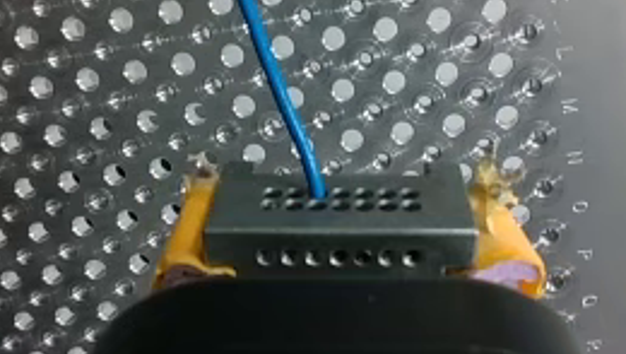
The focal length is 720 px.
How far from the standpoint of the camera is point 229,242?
12.1 cm

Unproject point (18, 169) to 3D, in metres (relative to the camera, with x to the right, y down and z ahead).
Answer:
(-0.122, -0.003, 0.304)

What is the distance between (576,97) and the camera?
0.260 meters

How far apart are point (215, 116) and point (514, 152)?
0.381ft

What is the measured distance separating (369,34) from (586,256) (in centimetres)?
12.0

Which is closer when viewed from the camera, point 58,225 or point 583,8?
point 583,8

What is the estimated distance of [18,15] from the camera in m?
0.284

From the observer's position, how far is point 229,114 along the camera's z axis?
283mm

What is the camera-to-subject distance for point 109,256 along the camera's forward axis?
31.0cm

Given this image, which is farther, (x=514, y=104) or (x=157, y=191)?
(x=157, y=191)

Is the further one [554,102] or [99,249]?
[99,249]

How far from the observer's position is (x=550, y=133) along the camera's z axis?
0.870ft

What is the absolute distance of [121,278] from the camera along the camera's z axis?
31.3cm

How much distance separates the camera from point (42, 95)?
0.294 metres

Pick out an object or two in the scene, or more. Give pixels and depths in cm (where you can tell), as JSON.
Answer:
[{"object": "connector", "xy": [335, 229], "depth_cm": 12.0}, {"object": "blue cable", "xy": [251, 22]}, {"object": "perforated counter", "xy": [8, 44], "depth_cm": 28.8}]

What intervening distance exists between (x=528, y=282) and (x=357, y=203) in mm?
32

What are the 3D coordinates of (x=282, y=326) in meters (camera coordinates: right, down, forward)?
(-0.003, 0.017, 0.081)

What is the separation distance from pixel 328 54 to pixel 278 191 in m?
0.148
